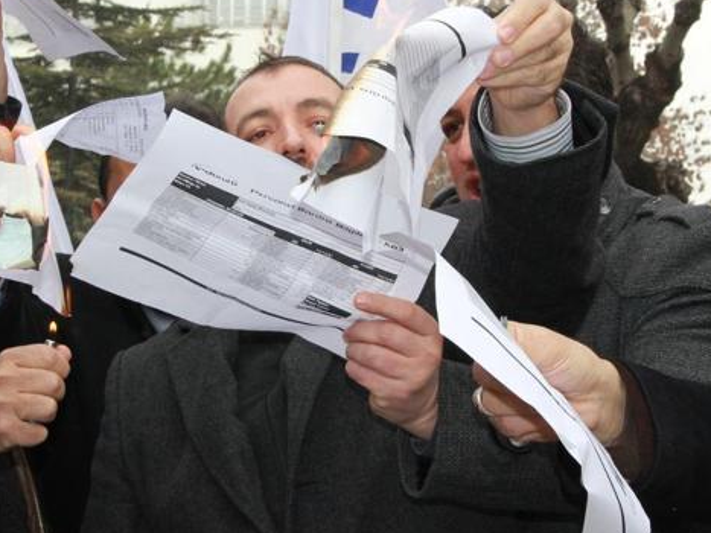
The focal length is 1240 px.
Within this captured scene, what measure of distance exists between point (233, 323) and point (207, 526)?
64 centimetres

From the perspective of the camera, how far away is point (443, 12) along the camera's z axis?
184cm

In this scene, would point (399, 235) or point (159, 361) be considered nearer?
point (399, 235)

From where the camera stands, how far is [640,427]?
6.30ft

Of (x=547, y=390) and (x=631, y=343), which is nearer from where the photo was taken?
(x=547, y=390)

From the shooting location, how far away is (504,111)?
7.22ft

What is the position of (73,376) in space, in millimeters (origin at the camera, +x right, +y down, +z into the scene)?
(-751, 295, 3278)

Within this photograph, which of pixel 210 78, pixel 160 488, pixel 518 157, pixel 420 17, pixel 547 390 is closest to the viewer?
pixel 547 390

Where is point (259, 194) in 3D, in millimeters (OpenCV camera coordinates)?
(-151, -114, 1953)

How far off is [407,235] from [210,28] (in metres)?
17.1

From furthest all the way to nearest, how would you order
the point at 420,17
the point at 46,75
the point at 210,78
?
the point at 210,78 → the point at 46,75 → the point at 420,17

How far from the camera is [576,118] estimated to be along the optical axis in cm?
227

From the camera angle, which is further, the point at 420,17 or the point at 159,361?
the point at 420,17

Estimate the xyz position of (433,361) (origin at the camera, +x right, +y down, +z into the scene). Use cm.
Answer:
(13, 16, 217)

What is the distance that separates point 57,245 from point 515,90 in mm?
1061

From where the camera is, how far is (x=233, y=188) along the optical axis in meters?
1.95

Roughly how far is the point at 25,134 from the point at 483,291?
3.10 ft

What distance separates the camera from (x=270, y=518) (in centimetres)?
260

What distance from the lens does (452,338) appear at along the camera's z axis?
1.60m

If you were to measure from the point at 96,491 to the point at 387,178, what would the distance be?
131cm

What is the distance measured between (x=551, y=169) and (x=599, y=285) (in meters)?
0.39

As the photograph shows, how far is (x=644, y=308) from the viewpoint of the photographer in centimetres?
246

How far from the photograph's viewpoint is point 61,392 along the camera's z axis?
91.7 inches
